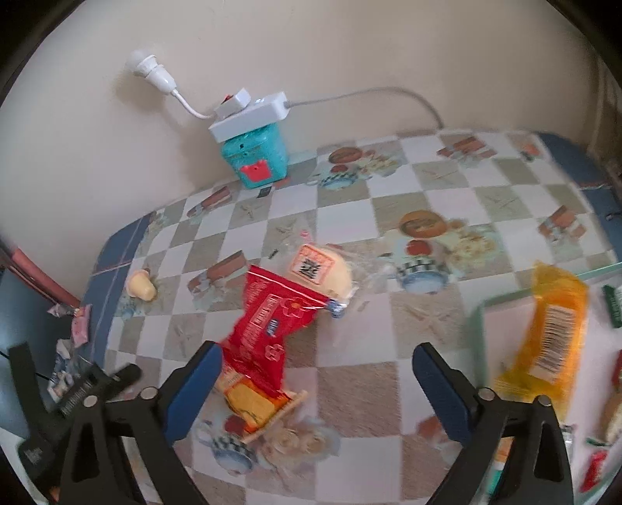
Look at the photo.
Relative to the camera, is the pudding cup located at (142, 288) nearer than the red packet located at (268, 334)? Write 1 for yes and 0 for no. 0
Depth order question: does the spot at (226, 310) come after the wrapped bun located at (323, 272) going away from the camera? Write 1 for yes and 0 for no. 1
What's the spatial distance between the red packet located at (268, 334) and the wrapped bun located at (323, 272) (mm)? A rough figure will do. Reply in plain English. It's about 64 millimeters.
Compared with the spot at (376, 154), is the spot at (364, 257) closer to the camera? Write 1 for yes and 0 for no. 1
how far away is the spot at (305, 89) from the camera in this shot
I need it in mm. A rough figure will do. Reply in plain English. Depth: 275 millimeters.
